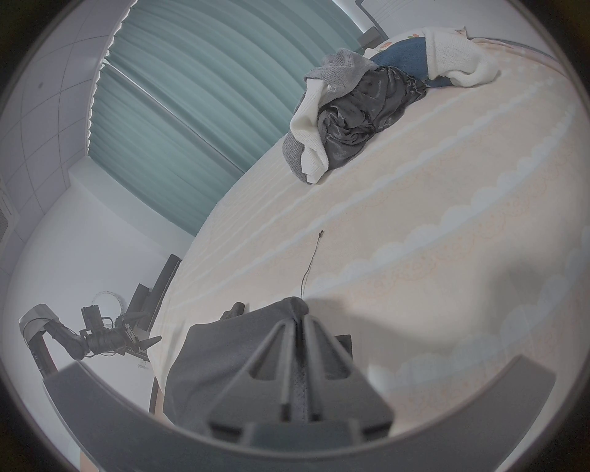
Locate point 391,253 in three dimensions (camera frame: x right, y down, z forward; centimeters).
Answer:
(7.0, 1.2, 10.4)

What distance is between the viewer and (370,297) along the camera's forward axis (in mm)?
98

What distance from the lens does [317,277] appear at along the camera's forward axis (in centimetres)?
14.1

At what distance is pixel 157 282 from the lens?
5.819 feet

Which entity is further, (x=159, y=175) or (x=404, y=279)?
(x=159, y=175)

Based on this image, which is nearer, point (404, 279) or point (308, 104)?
point (404, 279)

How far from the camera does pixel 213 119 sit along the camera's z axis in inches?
47.43

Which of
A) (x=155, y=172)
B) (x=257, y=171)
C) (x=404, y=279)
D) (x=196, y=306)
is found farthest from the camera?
(x=155, y=172)

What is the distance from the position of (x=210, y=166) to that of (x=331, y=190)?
5.999 feet

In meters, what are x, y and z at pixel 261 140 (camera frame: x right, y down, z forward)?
(-0.322, -0.919, 1.376)

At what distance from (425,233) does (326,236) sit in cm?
9.2

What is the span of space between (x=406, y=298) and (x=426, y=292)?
0.013 m

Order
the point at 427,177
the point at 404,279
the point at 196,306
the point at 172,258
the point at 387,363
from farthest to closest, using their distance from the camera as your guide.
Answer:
the point at 172,258 → the point at 196,306 → the point at 427,177 → the point at 404,279 → the point at 387,363

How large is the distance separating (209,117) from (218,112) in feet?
0.382

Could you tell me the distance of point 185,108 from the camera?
108.3cm

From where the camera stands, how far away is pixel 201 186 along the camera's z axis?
1752 millimetres

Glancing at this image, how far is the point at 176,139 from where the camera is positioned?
4.272ft

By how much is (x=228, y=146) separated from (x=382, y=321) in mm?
1792

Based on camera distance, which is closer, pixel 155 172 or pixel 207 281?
pixel 207 281

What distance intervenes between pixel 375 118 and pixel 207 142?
1.738 meters

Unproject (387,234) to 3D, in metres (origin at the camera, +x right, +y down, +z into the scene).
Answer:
(0.073, -0.001, 0.114)

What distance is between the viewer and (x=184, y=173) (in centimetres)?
161.7

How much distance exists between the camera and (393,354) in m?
0.068
